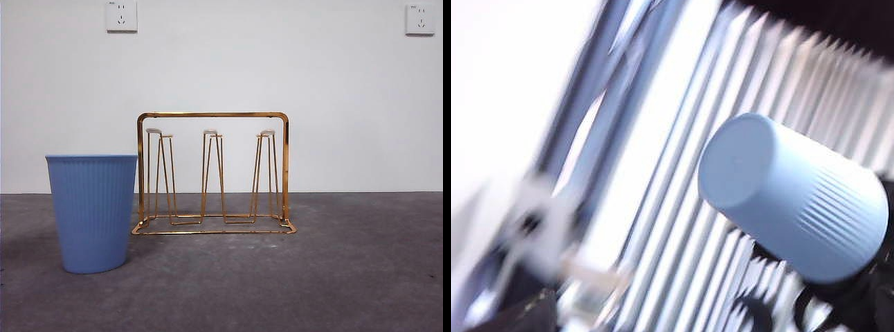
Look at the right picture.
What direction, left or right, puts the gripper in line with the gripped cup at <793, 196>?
Right.
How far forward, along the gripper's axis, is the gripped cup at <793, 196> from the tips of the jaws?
Approximately 27.8 centimeters.
